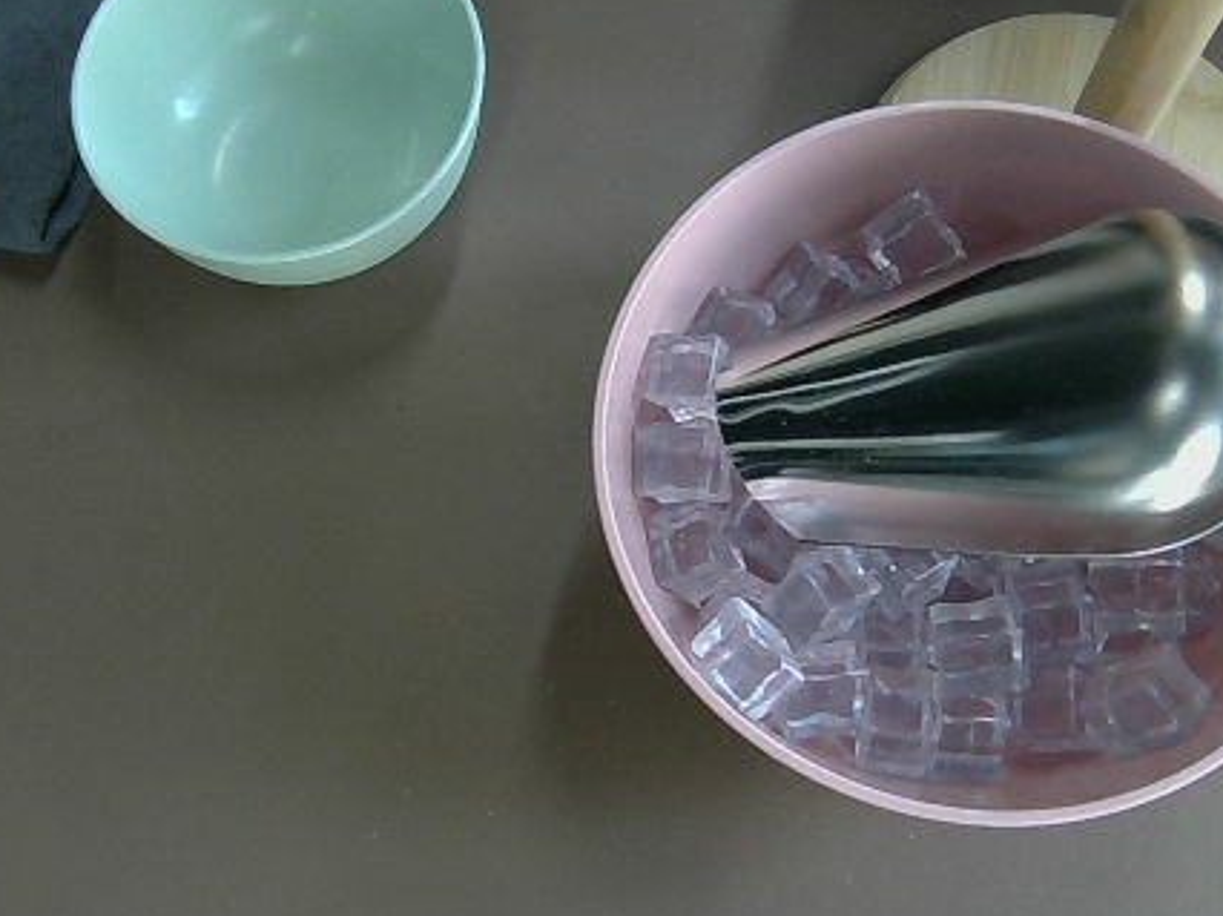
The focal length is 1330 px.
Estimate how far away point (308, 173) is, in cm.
46.9
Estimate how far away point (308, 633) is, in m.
0.434
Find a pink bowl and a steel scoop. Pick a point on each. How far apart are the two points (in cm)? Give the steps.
Pink bowl: at (1014, 173), depth ≈ 38.4 cm
Steel scoop: at (1092, 397), depth ≈ 33.0 cm
Difference across the image ≈ 7.1 cm
Depth difference = 38.4 − 33.0 = 5.4 cm
Straight-line distance = √(difference across the image² + depth difference²) = √(7.1² + 5.4²) = 8.9 cm
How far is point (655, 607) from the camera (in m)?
0.351
